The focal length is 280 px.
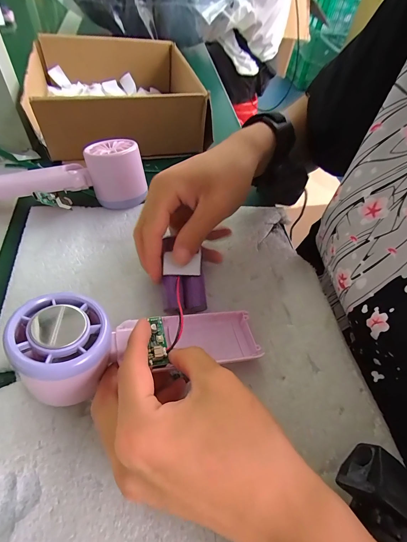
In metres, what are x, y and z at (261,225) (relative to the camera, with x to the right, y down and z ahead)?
(0.066, -0.049, 0.325)

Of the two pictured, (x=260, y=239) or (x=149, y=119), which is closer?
(x=260, y=239)

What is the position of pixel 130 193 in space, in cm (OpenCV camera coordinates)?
(-7.7, -7.9, 30.2)

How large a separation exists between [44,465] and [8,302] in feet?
0.425

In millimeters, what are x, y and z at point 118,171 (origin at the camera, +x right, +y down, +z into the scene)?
(-84, -96, 287)

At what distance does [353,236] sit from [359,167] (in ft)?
0.167

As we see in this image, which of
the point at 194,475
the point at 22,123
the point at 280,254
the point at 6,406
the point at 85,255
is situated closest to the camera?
the point at 194,475

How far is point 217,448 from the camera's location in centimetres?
11.6

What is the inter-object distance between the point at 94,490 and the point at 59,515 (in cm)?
2.1

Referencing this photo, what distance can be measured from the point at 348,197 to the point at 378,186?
0.021 meters

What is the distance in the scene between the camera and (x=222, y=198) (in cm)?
22.9

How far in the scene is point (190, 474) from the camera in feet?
0.365

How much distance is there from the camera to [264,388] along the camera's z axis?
20.4 cm

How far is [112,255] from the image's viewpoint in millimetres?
269

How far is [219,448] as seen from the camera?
116mm

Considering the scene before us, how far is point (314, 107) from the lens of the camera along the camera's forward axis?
314 mm

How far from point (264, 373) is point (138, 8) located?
75.0 centimetres

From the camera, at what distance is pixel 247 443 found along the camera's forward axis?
0.385ft

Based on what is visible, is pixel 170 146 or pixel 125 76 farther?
pixel 125 76

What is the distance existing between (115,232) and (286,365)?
0.677 ft

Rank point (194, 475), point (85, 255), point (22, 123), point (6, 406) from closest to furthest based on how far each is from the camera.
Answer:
point (194, 475)
point (6, 406)
point (85, 255)
point (22, 123)

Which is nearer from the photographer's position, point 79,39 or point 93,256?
point 93,256

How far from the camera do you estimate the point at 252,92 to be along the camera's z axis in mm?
1298
